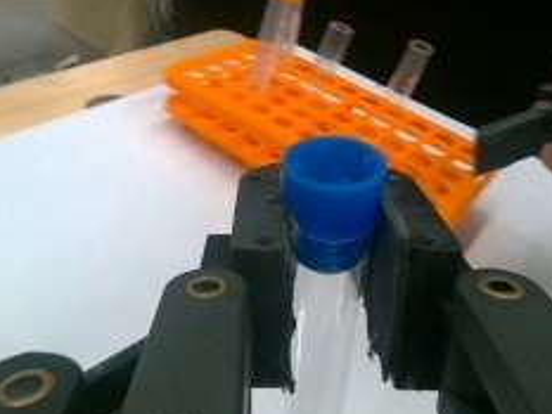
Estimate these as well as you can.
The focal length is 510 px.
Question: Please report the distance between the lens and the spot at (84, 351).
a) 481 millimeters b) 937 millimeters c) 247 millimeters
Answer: c

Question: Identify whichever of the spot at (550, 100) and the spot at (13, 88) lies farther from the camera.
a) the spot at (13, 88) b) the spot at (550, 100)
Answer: a

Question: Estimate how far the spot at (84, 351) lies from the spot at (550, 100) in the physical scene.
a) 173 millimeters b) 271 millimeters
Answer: b

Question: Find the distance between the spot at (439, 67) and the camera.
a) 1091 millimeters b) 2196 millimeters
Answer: a

